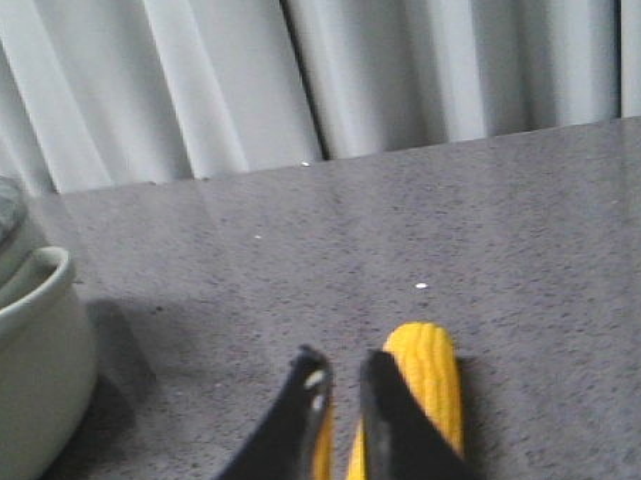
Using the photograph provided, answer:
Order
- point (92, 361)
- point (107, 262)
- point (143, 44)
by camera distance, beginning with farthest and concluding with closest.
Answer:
point (143, 44) > point (107, 262) > point (92, 361)

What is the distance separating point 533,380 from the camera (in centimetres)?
38.7

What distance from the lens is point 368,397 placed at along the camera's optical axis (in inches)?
3.56

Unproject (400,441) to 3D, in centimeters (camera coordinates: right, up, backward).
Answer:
(0.9, -2.3, -8.0)

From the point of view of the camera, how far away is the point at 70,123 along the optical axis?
786mm

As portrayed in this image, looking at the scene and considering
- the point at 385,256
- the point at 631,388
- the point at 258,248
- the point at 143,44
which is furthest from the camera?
the point at 143,44

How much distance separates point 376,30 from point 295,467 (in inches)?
25.61

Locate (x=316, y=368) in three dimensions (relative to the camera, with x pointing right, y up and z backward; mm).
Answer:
(0, -18, -96)

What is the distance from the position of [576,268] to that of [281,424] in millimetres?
421

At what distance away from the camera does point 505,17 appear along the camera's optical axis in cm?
65.6

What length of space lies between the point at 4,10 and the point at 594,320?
0.641 metres

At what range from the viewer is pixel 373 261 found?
0.538 metres

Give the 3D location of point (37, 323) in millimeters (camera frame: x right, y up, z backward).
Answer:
(-153, -45, -385)

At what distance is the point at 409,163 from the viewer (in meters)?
0.678

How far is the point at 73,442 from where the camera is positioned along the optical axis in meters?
0.438

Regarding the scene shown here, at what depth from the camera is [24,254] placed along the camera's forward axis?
0.389 m

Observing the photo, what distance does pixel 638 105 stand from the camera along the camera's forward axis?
2.152 ft

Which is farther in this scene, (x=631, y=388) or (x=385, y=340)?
(x=385, y=340)

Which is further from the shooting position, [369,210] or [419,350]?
[369,210]

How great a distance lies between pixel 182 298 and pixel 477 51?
0.359 meters

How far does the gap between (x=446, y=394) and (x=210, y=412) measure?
160 mm

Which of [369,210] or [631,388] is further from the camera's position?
[369,210]

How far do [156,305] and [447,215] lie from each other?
0.808 feet
